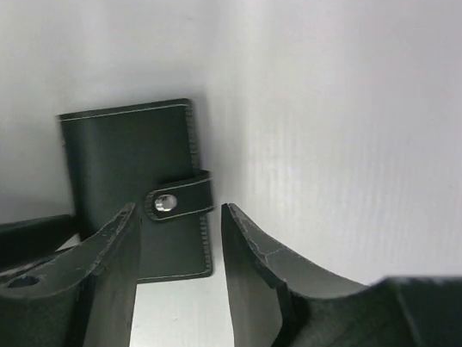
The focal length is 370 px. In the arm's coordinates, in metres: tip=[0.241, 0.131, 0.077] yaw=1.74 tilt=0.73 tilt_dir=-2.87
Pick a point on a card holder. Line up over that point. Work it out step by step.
Card holder: pixel (131, 145)
Going straight down, the gripper lands at: (191, 180)
Error right in the image: about -0.034 m
Error up in the image: about 0.019 m
Image right, in the arm's axes = (cos(yaw), sin(yaw)) = (cos(1.74), sin(1.74)) = (-0.168, 0.986)
Image up, in the arm's axes = (-sin(yaw), cos(yaw)) = (-0.986, -0.168)
Move = error right * image right + error up * image up = -0.034 * (-0.168, 0.986) + 0.019 * (-0.986, -0.168) = (-0.013, -0.037) m
Target = tip + move = (0.241, 0.131) + (-0.013, -0.037) = (0.228, 0.094) m
Distance to move = sqrt((-0.013)^2 + (-0.037)^2) = 0.039 m
Lined up before the move (within 0.02 m)? 0.039 >= 0.02, so no
